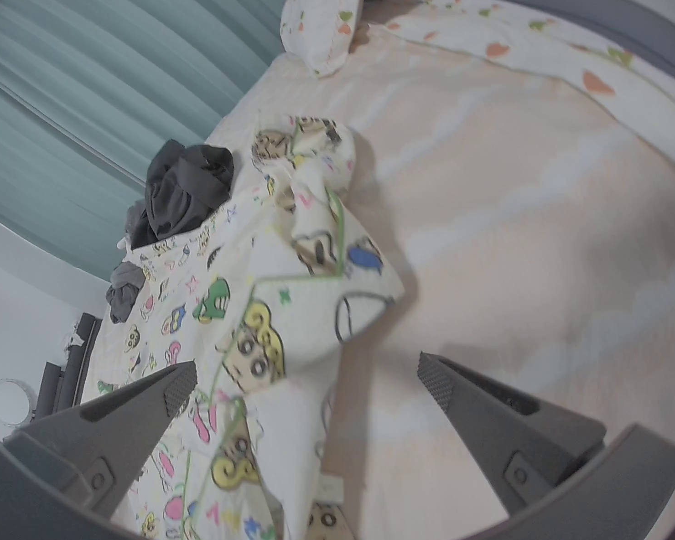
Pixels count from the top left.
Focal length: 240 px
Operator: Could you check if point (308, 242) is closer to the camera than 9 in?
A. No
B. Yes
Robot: B
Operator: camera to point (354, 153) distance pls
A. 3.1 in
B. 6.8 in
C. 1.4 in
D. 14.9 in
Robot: B
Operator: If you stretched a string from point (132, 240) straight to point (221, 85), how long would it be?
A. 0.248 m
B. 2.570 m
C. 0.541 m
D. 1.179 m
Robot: D
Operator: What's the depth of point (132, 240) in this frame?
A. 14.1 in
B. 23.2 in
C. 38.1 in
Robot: A
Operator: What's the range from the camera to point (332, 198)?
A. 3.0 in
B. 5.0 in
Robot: B
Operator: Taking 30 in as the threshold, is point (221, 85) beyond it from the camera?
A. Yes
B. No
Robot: A
